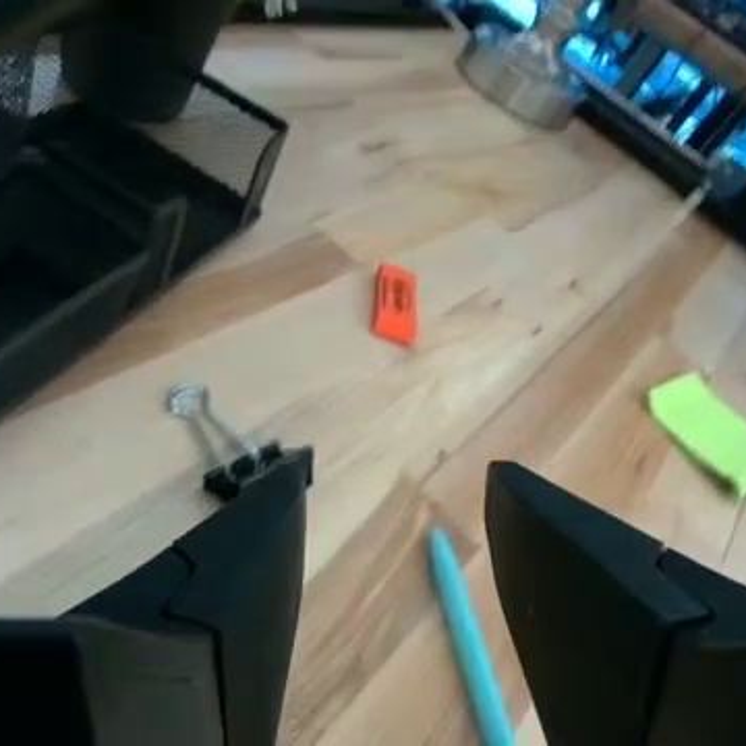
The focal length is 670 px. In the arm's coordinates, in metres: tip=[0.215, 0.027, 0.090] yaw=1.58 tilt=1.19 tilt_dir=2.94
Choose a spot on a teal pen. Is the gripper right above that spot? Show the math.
Teal pen: pixel (467, 635)
Spot straight below the gripper: (203, 707)
Gap right in the picture ≈ 0.081 m
Gap up in the picture ≈ 0.032 m
Picture right, in the arm's axes = (cos(yaw), sin(yaw)) = (cos(1.58), sin(1.58)) = (-0.009, 1.000)
Picture up, in the arm's axes = (-sin(yaw), cos(yaw)) = (-1.000, -0.009)
Move = gap right * picture right + gap up * picture up = 0.081 * (-0.009, 1.000) + 0.032 * (-1.000, -0.009) = (-0.033, 0.081) m
New position = tip + move = (0.215, 0.027) + (-0.033, 0.081) = (0.182, 0.108) m
Distance to move = sqrt((-0.033)^2 + 0.081^2) = 0.087 m
Lined up (within 0.02 m)? 0.087 >= 0.02, so no
